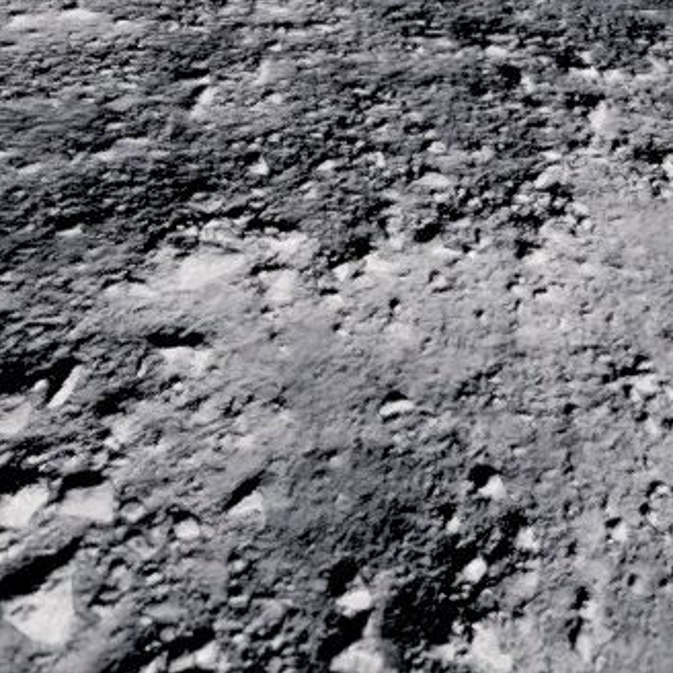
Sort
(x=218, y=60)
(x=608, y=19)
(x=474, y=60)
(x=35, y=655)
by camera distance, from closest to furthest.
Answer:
(x=35, y=655) < (x=218, y=60) < (x=474, y=60) < (x=608, y=19)

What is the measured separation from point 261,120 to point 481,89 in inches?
27.2

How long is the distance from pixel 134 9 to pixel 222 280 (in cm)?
118

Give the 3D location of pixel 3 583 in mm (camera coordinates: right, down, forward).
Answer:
(-375, 269, 812)

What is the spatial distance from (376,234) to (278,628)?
74 cm

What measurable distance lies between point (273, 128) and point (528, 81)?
87 cm

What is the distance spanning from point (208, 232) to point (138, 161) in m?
0.28

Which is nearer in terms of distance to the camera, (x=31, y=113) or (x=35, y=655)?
(x=35, y=655)

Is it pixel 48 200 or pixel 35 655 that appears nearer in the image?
pixel 35 655

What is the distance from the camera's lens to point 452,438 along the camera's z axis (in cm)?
104

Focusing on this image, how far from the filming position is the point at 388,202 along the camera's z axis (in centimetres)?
138

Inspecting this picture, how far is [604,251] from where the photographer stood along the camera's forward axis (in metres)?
1.38

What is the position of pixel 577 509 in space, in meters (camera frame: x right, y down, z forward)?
(0.35, 0.24, 0.99)

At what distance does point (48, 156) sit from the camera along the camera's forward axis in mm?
1337

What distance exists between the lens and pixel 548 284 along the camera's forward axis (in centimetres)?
129

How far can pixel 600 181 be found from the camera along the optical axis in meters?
1.56

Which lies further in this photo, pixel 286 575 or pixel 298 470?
pixel 298 470

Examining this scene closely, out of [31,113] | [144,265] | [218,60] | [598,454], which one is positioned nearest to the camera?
[598,454]

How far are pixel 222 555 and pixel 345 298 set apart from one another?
48cm

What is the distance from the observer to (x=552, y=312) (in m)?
1.24

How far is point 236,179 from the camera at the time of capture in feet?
4.48

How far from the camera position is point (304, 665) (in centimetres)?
81

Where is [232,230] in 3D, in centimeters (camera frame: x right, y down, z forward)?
(-20, -21, 125)
